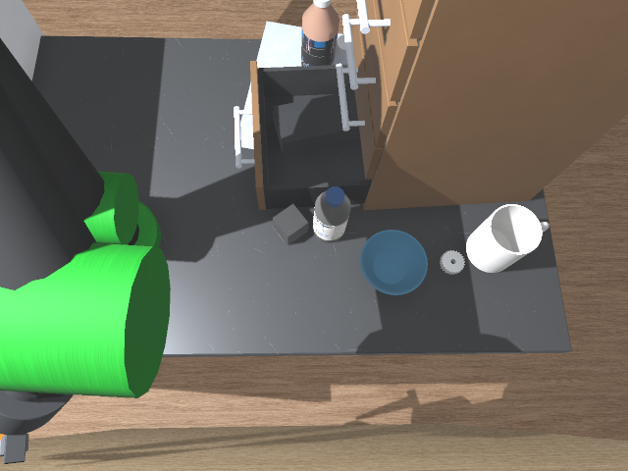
> Camera-to-point <110, 367> range? Answer in millimetres.
315
> Camera-to-block located at <290, 224> range? Answer in millimetres.
870
> Camera-to-box located at <314, 123> range? Answer in millimetres.
925
> Camera-to-mug located at <508, 234> range? Answer in millimetres.
909
> Camera-to-gear located at <449, 265> range? Answer in millimetres.
891
> Camera-to-point <323, 129> range? Answer in millimetres.
921
> Is point <23, 173> or point <435, 197> the nearer one?
point <23, 173>
> Report the depth value at point <58, 279>. Answer in millimetres.
318
